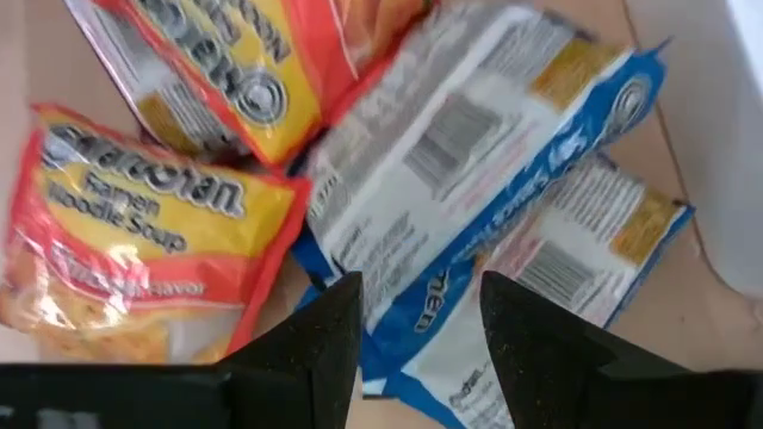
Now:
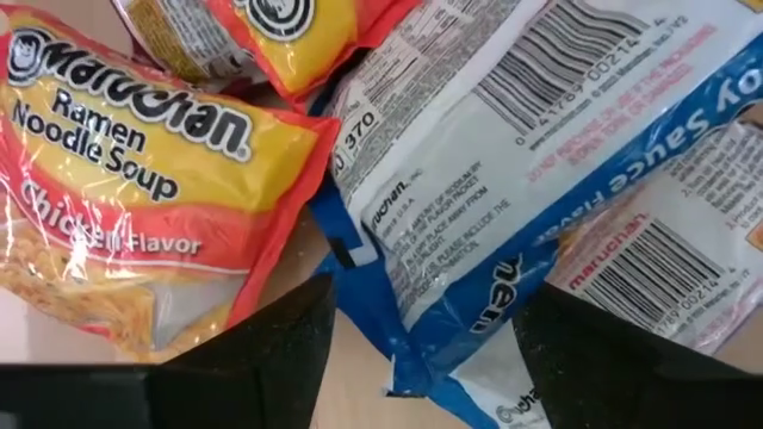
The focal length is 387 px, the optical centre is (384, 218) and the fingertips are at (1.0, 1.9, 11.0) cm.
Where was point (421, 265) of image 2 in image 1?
[375, 286]
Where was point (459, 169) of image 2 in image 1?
[396, 217]
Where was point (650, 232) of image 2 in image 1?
[544, 250]
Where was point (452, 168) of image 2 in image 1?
[391, 217]
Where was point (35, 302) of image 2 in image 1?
[58, 347]
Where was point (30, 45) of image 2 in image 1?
[64, 140]
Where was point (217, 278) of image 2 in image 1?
[220, 312]
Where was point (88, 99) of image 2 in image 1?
[113, 179]
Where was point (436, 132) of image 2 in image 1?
[380, 190]
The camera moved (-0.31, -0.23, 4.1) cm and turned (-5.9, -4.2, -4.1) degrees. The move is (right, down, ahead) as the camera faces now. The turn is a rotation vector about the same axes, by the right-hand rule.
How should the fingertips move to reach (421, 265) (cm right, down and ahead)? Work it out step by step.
Match in image 1: (375, 286)
Lens distortion: small
With the camera's turn undone = (375, 286) rotated by (5.9, 4.2, 4.1) degrees = (400, 246)
Parallax in x = 400 - 421 = -21 px
Pixels from centre = 400 - 384 = 16 px
Depth = (focal length * move right - pixels from centre * move ahead) / parallax = (387 * (-0.31) - 16 * 4.1) / (-21) = (-119.97 - 65.6) / (-21) = -185.57 / (-21) = 8.8 cm
Right of the camera = (x - centre x) * depth / focal length = (421 - 384) * 8.8 / 387 = 0.8 cm
Down from the camera = (y - centre y) * depth / focal length = (265 - 218) * 8.8 / 387 = 1.1 cm
Offset = (right, down, depth) - fingertips = (0.8, 1.1, 8.8) - (1.0, 1.9, 11.0) = (-0.2, -0.8, -2.2) cm
Between the fingers? maybe
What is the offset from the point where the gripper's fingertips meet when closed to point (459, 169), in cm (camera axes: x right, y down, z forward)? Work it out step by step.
Match in image 1: (396, 217)
Lens distortion: small
With the camera's turn undone = (396, 217) rotated by (5.9, 4.2, 4.1) degrees = (426, 179)
Parallax in x = 426 - 459 = -33 px
Pixels from centre = 426 - 384 = 42 px
Depth = (focal length * move right - pixels from centre * move ahead) / parallax = (387 * (-0.31) - 42 * 4.1) / (-33) = (-119.97 - 172.2) / (-33) = -292.17 / (-33) = 8.9 cm
Right of the camera = (x - centre x) * depth / focal length = (459 - 384) * 8.9 / 387 = 1.7 cm
Down from the camera = (y - centre y) * depth / focal length = (169 - 218) * 8.9 / 387 = -1.1 cm
Offset = (right, down, depth) - fingertips = (1.7, -1.1, 8.9) - (1.0, 1.9, 11.0) = (0.7, -3.0, -2.1) cm
Between the fingers? no
